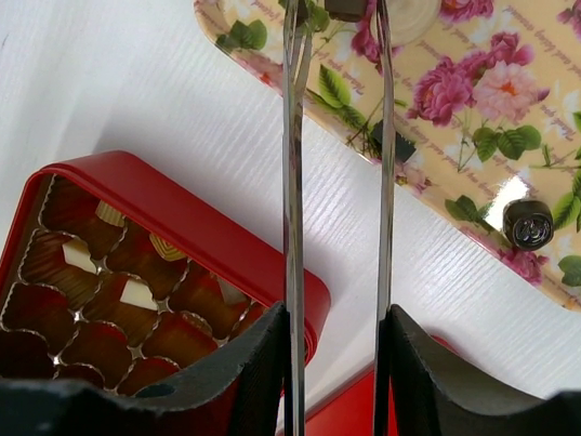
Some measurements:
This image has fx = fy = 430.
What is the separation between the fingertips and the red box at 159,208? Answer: 0.143 m
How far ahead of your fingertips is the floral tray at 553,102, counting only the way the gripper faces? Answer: 0.127 m
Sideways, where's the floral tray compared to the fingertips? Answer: right: 0.114 m
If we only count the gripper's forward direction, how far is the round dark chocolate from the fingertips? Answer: 0.086 m
